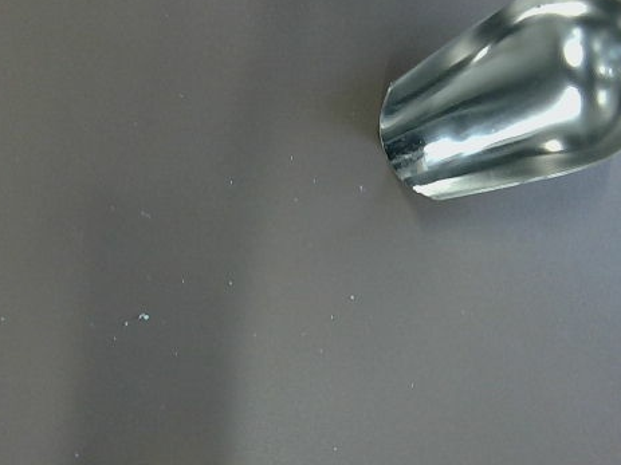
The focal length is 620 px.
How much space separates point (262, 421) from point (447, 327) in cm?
11.9

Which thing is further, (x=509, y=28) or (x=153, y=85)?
(x=153, y=85)

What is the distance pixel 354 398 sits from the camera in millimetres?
360

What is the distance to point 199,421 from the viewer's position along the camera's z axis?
36.0 cm

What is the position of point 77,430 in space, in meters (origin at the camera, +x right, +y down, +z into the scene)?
(-0.132, 0.112, 0.360)

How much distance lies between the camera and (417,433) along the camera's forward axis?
361mm

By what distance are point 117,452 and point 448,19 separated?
1.027 ft

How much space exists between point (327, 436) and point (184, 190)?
163mm

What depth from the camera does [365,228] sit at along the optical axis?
0.358 metres

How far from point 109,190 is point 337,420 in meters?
0.185

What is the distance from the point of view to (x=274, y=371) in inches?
14.16

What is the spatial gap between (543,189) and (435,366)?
0.397 ft

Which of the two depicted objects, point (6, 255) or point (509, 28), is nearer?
point (509, 28)

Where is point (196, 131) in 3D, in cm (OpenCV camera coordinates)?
(-6.5, -5.8, 35.6)

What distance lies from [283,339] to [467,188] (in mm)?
135

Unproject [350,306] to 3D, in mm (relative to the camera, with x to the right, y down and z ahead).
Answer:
(23, 42, 359)

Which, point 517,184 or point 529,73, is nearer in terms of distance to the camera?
point 529,73

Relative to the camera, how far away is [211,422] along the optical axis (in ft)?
1.183

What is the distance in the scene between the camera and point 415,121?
0.339 m

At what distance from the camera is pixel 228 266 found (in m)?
0.358

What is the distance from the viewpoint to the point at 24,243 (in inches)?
14.07
